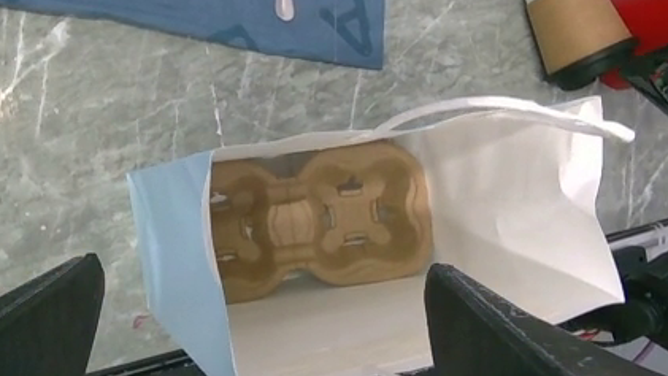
Turning the photo upside down by flipping it top to bottom, on which side would the paper bag at (513, 167) appear, left or right?
Answer:
Right.
Which thirds line could the paper bag at (513, 167) reach without crossing the centre of the frame: left or right?
Answer:
Right.
